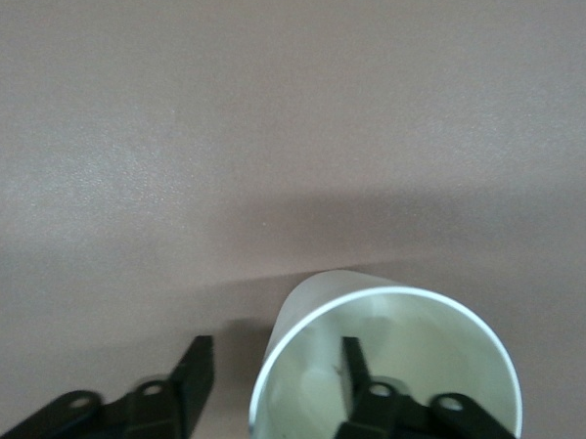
From the lens, the surface at (x=393, y=316) is about 18.3 cm away.
From the lens, the surface at (x=118, y=385) is about 18.0 cm away.
From the lens, the surface at (x=467, y=240) is about 18.7 cm away.
From the lens, the surface at (x=499, y=227) is about 18.7 cm away.
